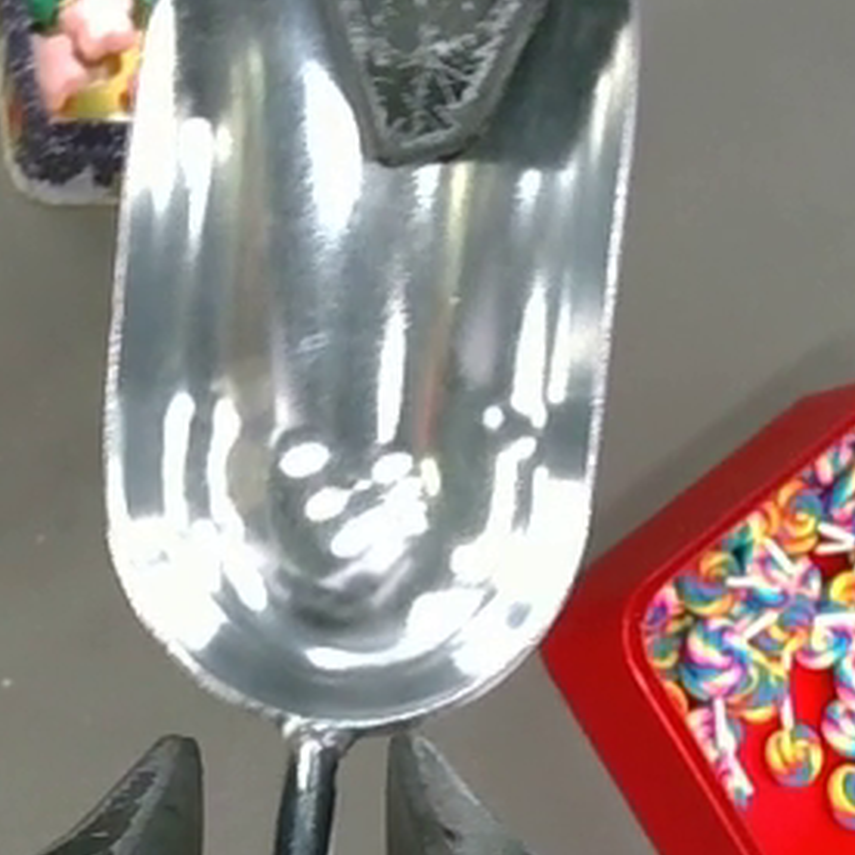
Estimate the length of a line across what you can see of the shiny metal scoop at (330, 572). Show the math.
Real size ≈ 5.2 cm
Endpoints: (112, 549), (562, 598)
Size in pixels = √((562 − 112)² + (598 − 549)²) = 453 px
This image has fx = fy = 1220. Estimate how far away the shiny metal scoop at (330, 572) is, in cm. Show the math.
Depth = focal length × real size ÷ size in pixels = 1220 × 5.2 ÷ 453 = 14.0 cm
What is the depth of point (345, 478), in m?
0.14
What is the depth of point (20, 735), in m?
0.37
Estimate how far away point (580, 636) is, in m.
0.42
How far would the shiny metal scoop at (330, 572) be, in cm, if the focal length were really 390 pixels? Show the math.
Depth = focal length × real size ÷ size in pixels = 390 × 5.2 ÷ 453 = 4.5 cm
